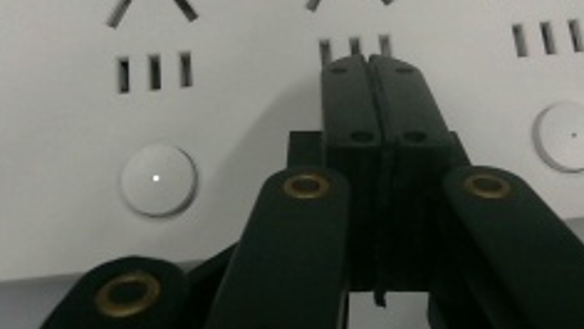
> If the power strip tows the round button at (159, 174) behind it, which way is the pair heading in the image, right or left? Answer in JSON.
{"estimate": "left"}
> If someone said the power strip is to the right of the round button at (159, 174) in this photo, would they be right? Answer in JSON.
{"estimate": "no"}
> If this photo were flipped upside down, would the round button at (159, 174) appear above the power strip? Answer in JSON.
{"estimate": "yes"}
